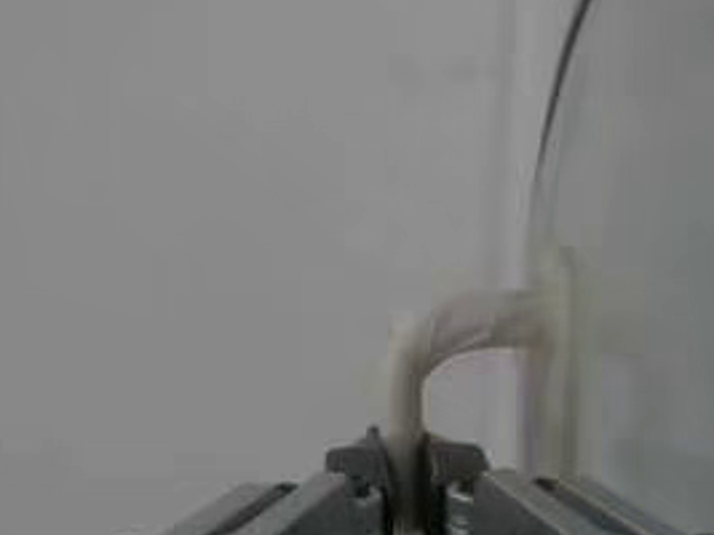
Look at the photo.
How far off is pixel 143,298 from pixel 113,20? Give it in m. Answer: 0.167
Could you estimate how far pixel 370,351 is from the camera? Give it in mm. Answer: 565
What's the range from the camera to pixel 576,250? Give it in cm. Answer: 46.1
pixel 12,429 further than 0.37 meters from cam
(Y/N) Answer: Y.
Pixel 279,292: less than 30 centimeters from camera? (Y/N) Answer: N.
